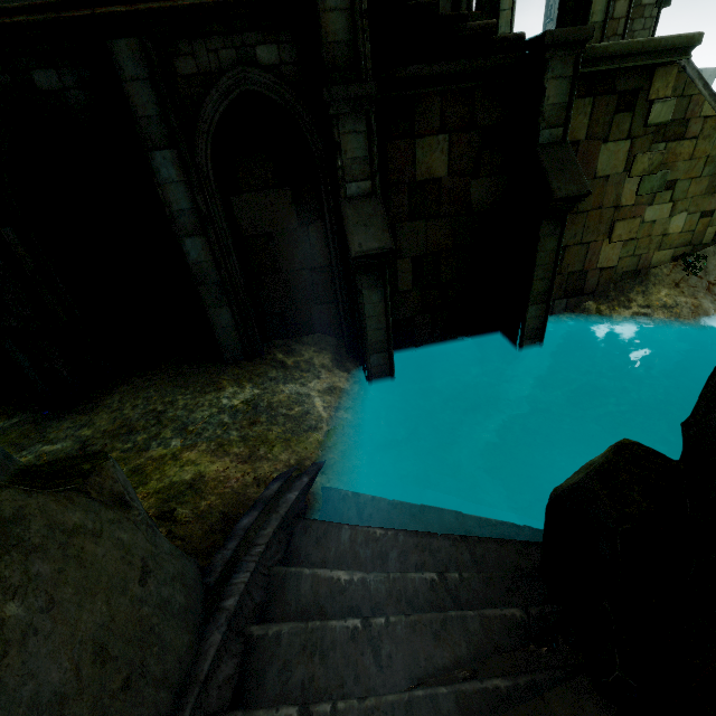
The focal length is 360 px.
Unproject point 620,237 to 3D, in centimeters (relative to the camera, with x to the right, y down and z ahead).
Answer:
(582, -267, 794)

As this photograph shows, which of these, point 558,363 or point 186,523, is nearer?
point 186,523

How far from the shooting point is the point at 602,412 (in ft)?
21.8

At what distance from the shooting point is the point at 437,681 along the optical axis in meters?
2.55

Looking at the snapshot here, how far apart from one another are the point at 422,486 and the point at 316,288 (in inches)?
171

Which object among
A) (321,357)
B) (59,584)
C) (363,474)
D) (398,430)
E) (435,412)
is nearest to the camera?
(59,584)

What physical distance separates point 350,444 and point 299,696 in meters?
3.55

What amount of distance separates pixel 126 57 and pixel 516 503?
8165 mm

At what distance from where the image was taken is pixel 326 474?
548 centimetres

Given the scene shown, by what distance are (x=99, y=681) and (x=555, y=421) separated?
6.87m

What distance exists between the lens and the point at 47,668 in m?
1.72

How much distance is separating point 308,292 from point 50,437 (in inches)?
197

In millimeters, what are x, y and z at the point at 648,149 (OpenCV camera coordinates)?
(5727, -4116, 7062)

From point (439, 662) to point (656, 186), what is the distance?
939cm

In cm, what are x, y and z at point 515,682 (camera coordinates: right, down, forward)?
(105, 217, 239)

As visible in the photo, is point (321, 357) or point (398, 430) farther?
point (321, 357)

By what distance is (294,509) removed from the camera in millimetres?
4719

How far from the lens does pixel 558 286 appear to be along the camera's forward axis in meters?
8.36

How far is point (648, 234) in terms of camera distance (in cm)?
805

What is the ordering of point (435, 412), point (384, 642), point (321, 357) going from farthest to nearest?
point (321, 357)
point (435, 412)
point (384, 642)

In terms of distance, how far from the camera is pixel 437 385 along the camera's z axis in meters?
7.69

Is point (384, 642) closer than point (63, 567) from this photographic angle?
No

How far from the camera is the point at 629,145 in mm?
6965
